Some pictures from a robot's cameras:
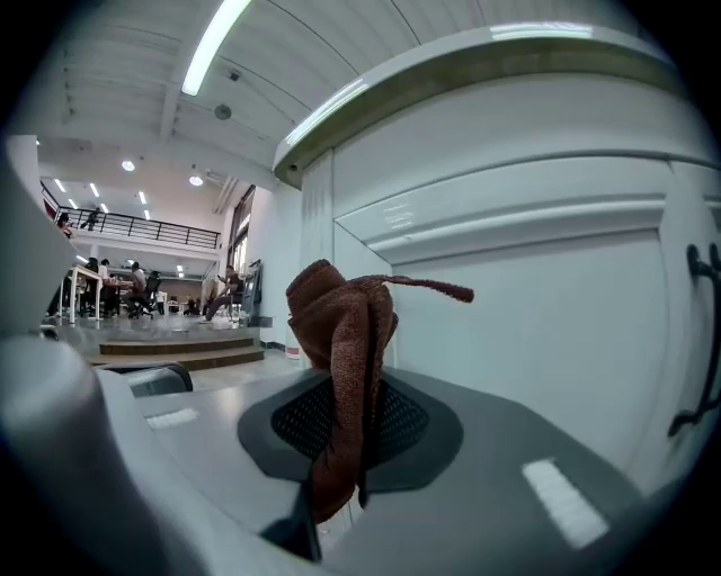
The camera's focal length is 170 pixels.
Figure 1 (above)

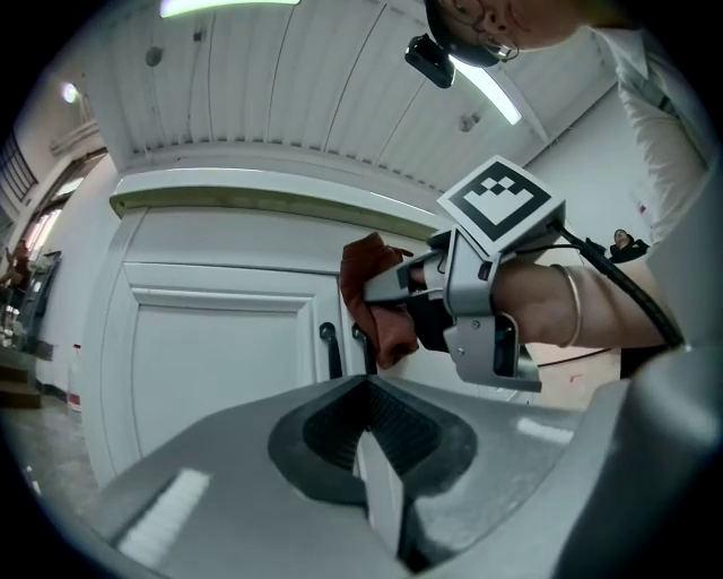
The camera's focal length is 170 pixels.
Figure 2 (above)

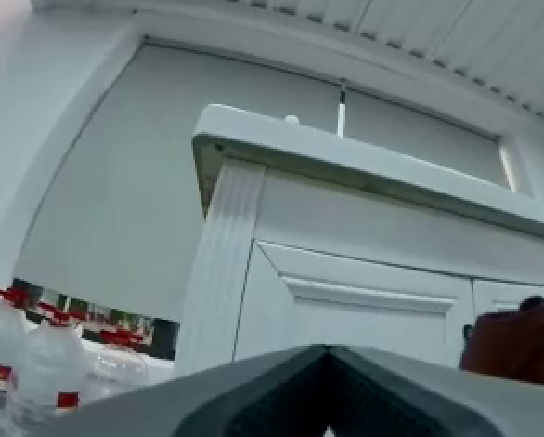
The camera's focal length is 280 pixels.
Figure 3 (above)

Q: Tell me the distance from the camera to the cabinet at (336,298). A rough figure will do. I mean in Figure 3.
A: The depth of the cabinet at (336,298) is 0.29 m.
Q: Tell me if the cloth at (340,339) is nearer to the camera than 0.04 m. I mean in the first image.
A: nope
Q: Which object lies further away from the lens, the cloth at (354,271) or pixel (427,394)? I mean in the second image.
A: Checking the cloth at (354,271) against pixel (427,394), the farther from the camera turns out to be the cloth at (354,271).
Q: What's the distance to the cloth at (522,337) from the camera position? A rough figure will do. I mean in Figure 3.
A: Relative to the camera, the cloth at (522,337) sits at a depth of 0.11 m.
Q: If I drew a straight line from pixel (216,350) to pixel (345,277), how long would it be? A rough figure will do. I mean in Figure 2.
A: Going straight from pixel (216,350) to pixel (345,277) covers 0.16 m.
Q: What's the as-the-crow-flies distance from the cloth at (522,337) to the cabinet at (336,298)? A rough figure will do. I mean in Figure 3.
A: A straight line from the cloth at (522,337) to the cabinet at (336,298) would be 0.19 m long.
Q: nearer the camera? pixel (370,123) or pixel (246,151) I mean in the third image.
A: Looking at pixel (370,123) and pixel (246,151), the camera sits closer to pixel (246,151).
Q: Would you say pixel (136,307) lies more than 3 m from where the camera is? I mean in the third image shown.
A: nope
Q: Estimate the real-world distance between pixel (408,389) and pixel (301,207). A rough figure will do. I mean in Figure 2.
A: A straight line from pixel (408,389) to pixel (301,207) would be 0.25 m long.
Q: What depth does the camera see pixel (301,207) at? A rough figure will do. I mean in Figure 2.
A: Measured from the camera, pixel (301,207) is 0.22 m away.
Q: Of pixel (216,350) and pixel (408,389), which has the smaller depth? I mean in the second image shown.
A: Pixel (216,350) and pixel (408,389) differ in depth, and the closer of them is pixel (408,389).
